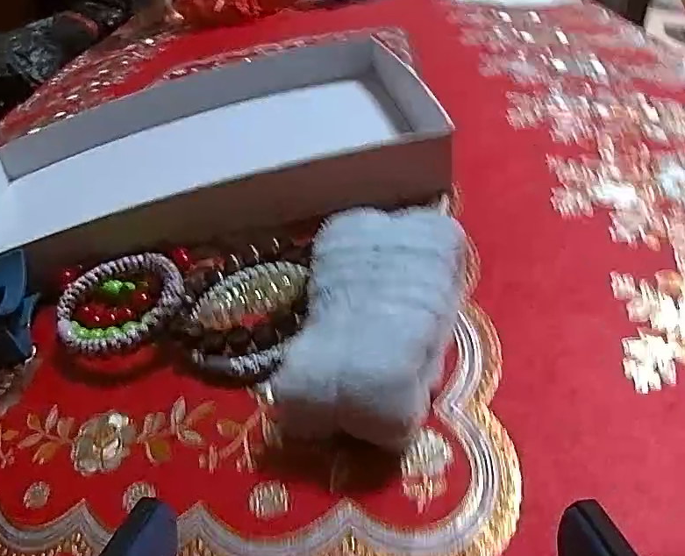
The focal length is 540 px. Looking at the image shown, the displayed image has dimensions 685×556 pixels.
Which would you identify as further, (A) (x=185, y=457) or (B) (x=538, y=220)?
(B) (x=538, y=220)

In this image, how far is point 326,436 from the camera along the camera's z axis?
16.5 cm

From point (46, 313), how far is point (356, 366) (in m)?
0.186

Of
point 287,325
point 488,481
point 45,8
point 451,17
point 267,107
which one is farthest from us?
point 45,8

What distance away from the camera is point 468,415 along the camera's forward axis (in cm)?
16.3

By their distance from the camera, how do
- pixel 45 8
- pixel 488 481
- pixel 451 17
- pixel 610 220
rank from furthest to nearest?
pixel 45 8
pixel 451 17
pixel 610 220
pixel 488 481

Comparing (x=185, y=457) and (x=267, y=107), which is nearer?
(x=185, y=457)

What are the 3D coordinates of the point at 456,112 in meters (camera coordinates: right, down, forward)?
(0.075, -0.112, 0.346)

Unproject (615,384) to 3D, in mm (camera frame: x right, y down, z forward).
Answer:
(91, 33, 162)

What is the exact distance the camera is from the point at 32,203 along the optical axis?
364 mm

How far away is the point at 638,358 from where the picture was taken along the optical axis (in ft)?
0.553

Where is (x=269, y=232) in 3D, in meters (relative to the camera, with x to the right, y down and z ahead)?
(-0.035, -0.022, 0.262)

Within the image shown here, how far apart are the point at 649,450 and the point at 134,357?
19.3cm

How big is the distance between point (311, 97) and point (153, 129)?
13.4cm

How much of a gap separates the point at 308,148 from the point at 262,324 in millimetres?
166

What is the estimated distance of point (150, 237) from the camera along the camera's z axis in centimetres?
25.8

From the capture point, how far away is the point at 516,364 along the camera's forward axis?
0.577 ft

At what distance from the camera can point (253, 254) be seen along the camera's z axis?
9.21 inches

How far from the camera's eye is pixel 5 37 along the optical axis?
861 mm

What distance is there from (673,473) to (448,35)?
49.3 cm

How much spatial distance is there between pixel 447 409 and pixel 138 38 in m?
0.919

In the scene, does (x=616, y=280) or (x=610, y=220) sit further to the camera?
(x=610, y=220)

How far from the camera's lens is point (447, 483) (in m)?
0.146
